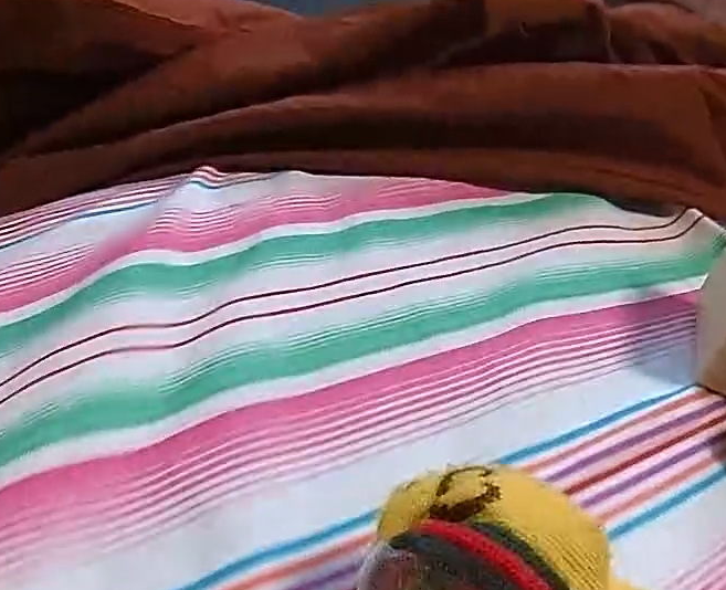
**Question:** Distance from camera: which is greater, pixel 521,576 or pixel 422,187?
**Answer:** My answer is pixel 422,187.

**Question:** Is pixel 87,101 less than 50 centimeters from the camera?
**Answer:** yes

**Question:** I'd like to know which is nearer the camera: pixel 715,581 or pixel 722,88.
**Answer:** Pixel 715,581 is closer.

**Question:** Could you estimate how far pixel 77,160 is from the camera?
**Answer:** Depth: 27.1 centimeters.

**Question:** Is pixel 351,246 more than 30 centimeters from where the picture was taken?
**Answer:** no

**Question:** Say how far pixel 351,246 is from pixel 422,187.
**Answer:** Estimated: 5.0 centimeters.

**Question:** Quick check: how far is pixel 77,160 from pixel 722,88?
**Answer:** That's roughly 26.8 centimeters.

